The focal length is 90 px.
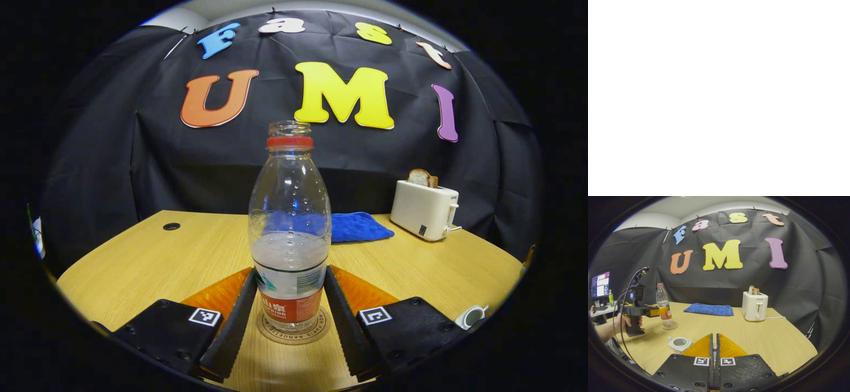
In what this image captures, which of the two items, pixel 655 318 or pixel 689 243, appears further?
pixel 689 243

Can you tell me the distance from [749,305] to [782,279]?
1.335 feet

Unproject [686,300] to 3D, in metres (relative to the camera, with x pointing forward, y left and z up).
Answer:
(0.943, 0.355, -0.074)

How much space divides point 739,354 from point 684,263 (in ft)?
3.493

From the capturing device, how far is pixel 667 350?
203mm

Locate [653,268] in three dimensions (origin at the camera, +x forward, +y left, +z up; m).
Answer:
(1.075, 0.999, 0.488)

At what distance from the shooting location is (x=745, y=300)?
54.3 cm

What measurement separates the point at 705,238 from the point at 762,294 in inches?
33.24

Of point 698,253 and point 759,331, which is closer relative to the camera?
point 759,331

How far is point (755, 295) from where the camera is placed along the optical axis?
49.2 cm

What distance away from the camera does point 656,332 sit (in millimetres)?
301

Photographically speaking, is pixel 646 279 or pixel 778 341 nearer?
pixel 778 341

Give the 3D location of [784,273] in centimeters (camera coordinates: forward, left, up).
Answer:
(55.6, -51.2, 20.4)

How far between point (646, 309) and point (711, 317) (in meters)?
0.389

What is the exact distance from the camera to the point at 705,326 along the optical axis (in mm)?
422

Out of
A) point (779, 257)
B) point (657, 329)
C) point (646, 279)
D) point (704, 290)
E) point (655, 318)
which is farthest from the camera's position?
point (646, 279)

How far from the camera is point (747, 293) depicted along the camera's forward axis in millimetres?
602

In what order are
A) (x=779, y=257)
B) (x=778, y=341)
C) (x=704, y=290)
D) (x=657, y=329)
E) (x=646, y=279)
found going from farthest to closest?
(x=646, y=279) > (x=704, y=290) > (x=779, y=257) > (x=657, y=329) > (x=778, y=341)

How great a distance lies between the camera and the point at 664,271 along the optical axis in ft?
3.443

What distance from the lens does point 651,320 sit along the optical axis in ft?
1.402

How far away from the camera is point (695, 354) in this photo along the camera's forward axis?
0.074m

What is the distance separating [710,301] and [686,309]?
0.257m

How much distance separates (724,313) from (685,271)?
2.151 ft
